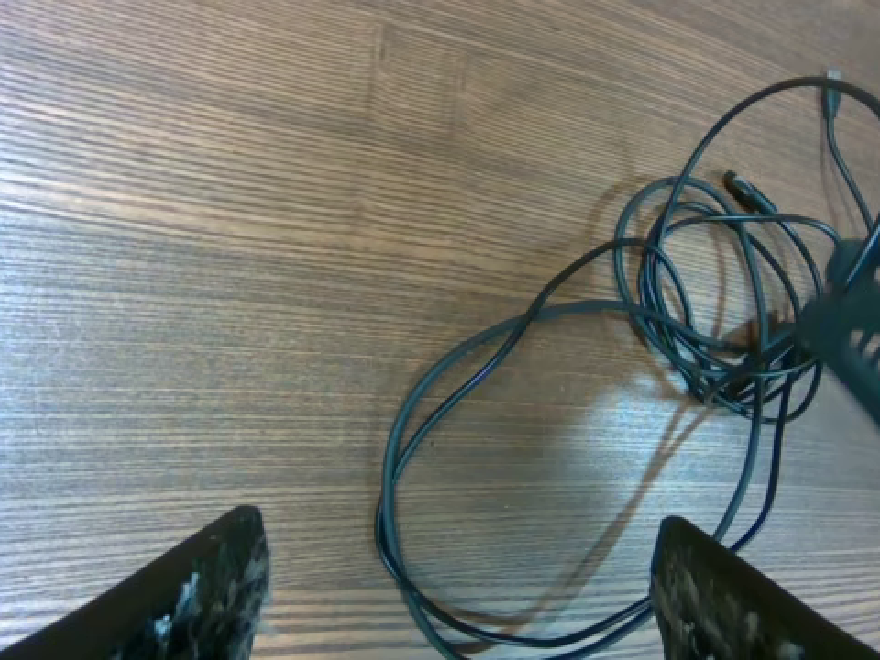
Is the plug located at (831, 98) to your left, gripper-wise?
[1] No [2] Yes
1
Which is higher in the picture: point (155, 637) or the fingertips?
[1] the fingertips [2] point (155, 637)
1
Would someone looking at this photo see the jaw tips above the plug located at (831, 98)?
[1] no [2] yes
1
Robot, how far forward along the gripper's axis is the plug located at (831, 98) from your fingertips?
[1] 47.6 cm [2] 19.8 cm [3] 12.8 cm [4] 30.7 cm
4
